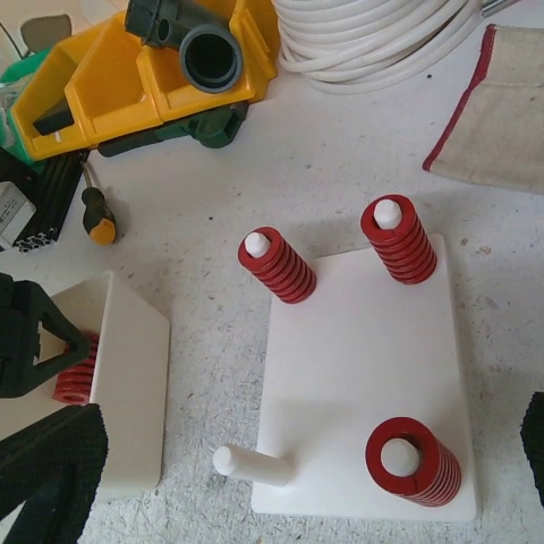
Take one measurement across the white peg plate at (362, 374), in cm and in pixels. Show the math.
Physical span ≈ 16.0 cm
Opposite edges: (319, 258), (351, 517)
Span in the image = sqrt((351 - 319)^2 + (517 - 258)^2) = 261 px
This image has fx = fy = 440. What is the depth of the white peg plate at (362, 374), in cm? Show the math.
Distance = focal length * physical span / span in the image = 440 * 16.0 / 261 = 27.0 cm
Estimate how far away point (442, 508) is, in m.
0.201
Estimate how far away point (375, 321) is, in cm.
26.8
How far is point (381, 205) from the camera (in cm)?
22.9
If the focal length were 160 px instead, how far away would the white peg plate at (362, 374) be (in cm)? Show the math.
Distance = focal length * physical span / span in the image = 160 * 16.0 / 261 = 9.8 cm
